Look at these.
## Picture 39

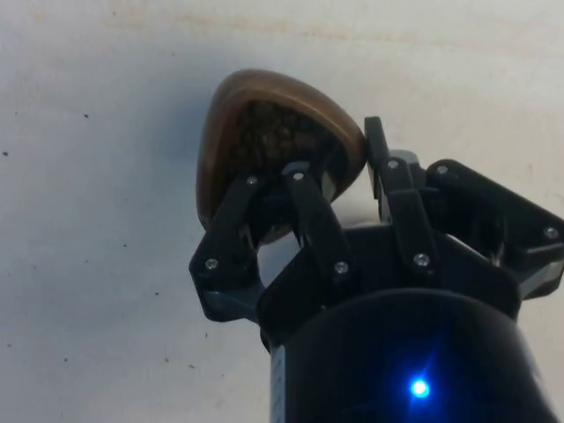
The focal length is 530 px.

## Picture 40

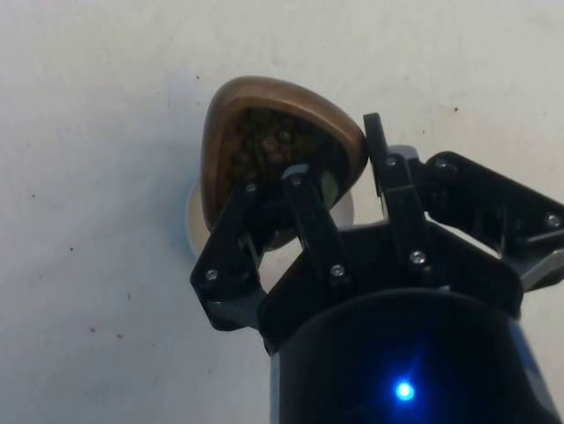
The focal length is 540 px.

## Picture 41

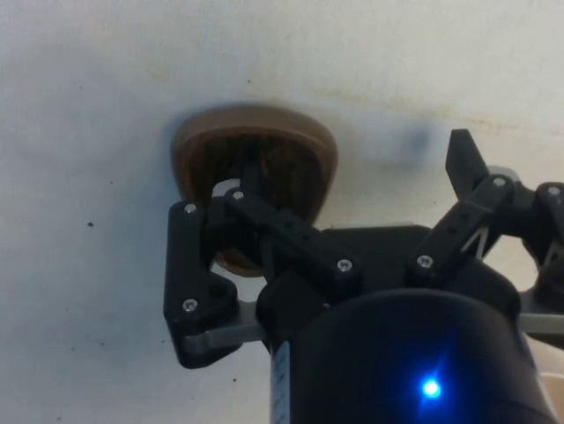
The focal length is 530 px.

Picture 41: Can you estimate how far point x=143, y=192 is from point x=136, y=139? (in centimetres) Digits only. 3.0
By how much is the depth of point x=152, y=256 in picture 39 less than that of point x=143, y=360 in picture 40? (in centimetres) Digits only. 7.3
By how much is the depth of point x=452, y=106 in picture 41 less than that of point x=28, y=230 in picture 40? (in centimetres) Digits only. 16.3
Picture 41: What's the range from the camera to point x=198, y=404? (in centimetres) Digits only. 37.2
